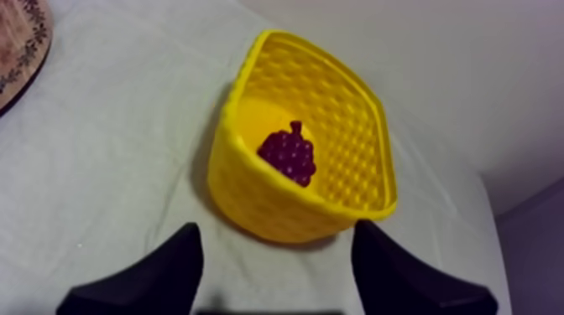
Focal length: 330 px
Straight-line distance, the yellow basket at x=252, y=197 to the point at x=28, y=38: 12.3 inches.
Between the point at x=272, y=27 and the yellow basket at x=252, y=197, the greater distance from the camera belongs to the point at x=272, y=27.
Comparing the point at x=351, y=107 and the point at x=28, y=38, the more distant object is the point at x=351, y=107.
Checking the point at x=420, y=214 against the point at x=521, y=171, the farther from the camera turns out to be the point at x=521, y=171.
